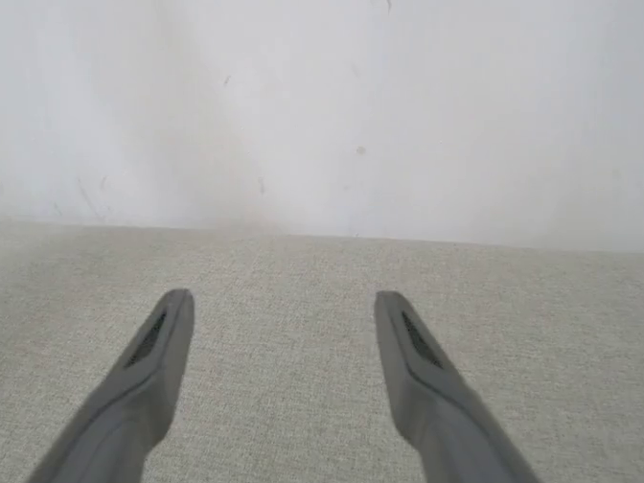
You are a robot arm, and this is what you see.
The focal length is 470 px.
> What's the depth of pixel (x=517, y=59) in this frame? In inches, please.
19.1 inches
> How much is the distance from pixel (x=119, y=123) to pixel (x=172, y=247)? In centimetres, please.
25.3 centimetres
